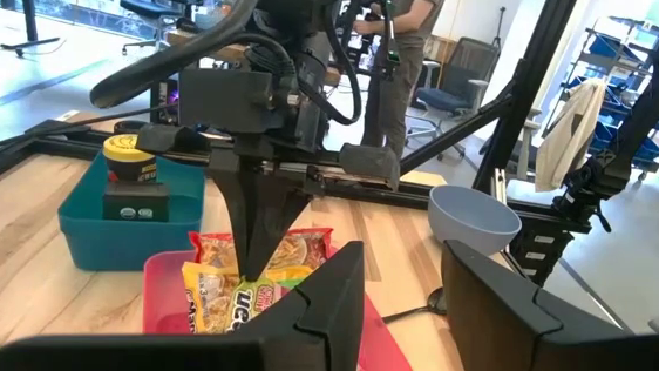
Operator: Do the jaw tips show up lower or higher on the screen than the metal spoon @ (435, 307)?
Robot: Higher.
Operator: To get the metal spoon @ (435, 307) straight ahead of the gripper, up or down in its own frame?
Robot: Down.
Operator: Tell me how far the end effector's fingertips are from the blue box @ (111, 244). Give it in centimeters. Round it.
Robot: 38 cm.
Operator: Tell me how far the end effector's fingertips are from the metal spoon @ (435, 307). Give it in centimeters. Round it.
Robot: 38 cm.
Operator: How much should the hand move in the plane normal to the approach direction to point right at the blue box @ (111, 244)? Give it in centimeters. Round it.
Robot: Left by 27 cm; down by 12 cm.
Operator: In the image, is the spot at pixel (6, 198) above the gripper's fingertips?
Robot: Yes.
